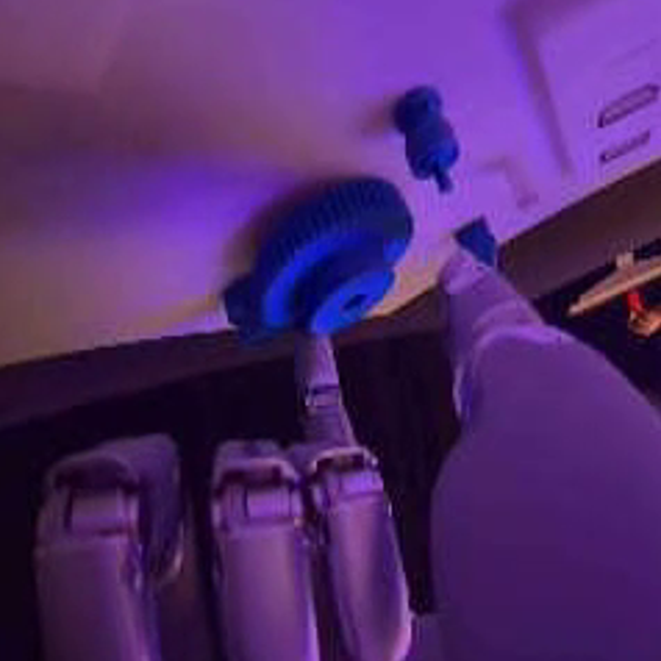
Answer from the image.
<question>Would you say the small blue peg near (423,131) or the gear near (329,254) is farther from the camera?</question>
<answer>gear</answer>
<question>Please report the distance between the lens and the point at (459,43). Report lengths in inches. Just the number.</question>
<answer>3.0</answer>
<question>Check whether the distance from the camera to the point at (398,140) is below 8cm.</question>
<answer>Nope</answer>
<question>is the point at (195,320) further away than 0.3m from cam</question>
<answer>Nope</answer>
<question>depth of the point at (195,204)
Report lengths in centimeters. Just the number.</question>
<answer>10.2</answer>
